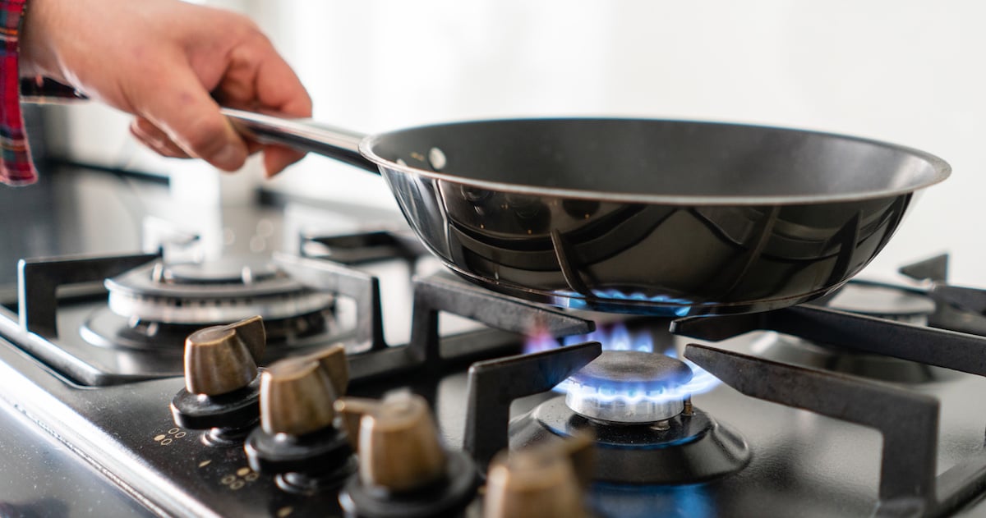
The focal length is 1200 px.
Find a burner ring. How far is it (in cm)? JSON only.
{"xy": [210, 295], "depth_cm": 72.7}
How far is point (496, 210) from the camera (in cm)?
46.9
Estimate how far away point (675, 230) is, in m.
0.449
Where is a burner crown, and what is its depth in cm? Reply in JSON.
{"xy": [629, 387], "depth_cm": 52.9}
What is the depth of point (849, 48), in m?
0.813
